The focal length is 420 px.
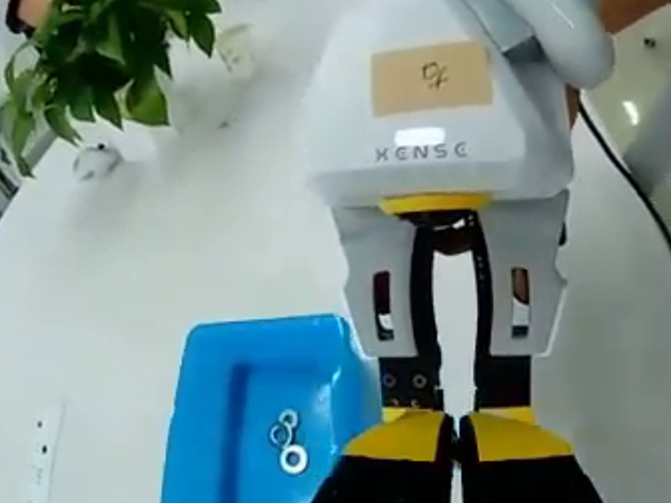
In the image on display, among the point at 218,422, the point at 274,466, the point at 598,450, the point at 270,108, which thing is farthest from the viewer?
the point at 270,108

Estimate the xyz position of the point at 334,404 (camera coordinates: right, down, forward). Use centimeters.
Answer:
(-0.4, 9.6, 25.6)

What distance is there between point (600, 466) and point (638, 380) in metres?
0.062

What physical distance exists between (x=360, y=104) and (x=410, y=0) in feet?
0.101

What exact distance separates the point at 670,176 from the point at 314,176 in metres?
0.356

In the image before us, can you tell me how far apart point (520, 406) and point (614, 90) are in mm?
1871

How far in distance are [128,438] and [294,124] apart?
1.323ft

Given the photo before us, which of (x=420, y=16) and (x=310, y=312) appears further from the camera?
(x=310, y=312)

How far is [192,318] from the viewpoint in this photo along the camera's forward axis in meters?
0.369

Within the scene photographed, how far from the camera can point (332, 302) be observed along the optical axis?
1.080 feet

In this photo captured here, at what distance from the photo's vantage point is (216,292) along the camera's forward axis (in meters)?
0.379

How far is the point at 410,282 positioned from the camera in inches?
6.07

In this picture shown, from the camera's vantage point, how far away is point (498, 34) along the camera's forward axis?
80mm

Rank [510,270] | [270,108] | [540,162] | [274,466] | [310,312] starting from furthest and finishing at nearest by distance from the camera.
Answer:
[270,108], [310,312], [274,466], [510,270], [540,162]

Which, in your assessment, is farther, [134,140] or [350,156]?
[134,140]

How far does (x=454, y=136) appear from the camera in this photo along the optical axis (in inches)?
3.13

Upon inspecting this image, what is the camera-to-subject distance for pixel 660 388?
0.640 ft

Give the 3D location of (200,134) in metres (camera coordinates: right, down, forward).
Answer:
(-0.209, -0.167, 0.595)

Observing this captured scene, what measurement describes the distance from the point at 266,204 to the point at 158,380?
0.205m

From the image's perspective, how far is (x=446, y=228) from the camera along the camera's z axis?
150 millimetres

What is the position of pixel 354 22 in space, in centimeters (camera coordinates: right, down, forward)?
(0.2, -5.6, 9.3)

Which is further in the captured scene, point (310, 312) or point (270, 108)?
point (270, 108)

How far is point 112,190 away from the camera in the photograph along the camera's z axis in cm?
59.4
